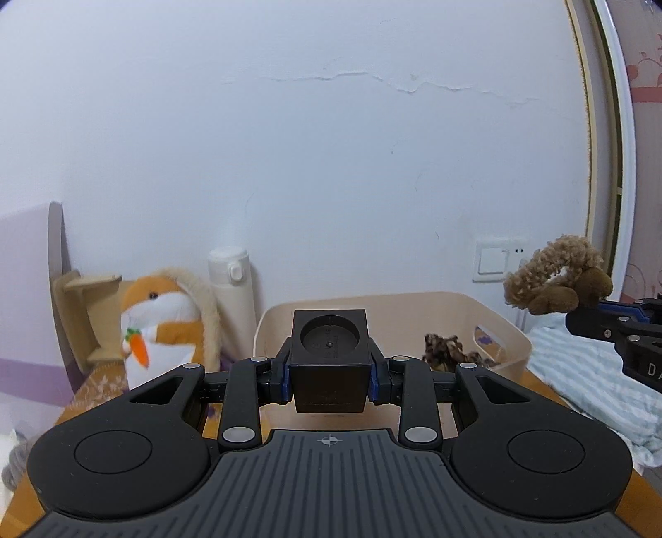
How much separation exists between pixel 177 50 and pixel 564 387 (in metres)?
0.839

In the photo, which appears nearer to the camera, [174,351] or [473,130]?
[174,351]

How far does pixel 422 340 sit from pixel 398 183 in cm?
26.0

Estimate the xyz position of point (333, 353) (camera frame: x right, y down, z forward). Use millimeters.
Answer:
(1, 32, 118)

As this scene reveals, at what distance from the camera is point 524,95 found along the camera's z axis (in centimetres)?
47.7

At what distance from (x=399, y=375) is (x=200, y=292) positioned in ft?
1.082

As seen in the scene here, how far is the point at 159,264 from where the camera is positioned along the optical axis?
469 millimetres

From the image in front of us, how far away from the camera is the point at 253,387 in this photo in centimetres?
8.2

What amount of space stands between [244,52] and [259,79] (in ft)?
0.192

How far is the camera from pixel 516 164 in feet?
1.706

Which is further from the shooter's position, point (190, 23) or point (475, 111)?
point (475, 111)

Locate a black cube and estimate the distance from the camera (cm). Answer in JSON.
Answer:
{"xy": [329, 356], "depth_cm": 11.6}

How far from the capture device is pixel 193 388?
3.13 inches

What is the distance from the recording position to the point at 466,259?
0.559 metres

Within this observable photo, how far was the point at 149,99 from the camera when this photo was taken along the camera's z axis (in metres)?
0.386

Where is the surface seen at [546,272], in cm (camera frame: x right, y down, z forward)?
(13.8, 0.1, 16.2)

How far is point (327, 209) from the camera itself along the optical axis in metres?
0.492
